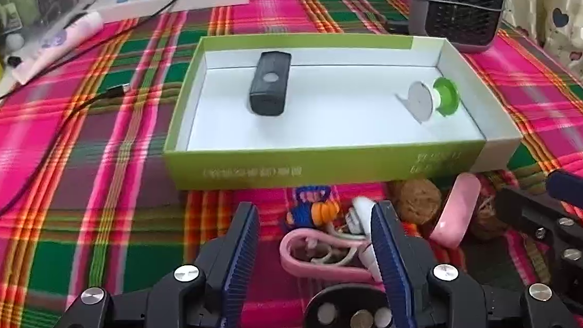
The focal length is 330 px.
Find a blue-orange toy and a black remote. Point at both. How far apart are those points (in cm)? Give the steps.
Blue-orange toy: at (315, 212), depth ≈ 16.8 cm
Black remote: at (268, 90), depth ≈ 23.8 cm
Offset across the image ≈ 7.9 cm
Depth offset = 23.8 - 16.8 = 7.0 cm
Total distance = sqrt(offset across the image^2 + depth offset^2) = sqrt(7.9^2 + 7.0^2) = 10.6 cm
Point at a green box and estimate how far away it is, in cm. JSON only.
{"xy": [331, 167], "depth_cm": 19.1}
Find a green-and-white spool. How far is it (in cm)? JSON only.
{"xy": [437, 98], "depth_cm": 24.0}
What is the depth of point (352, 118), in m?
0.26
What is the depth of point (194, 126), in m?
0.24
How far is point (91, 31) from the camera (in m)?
0.35
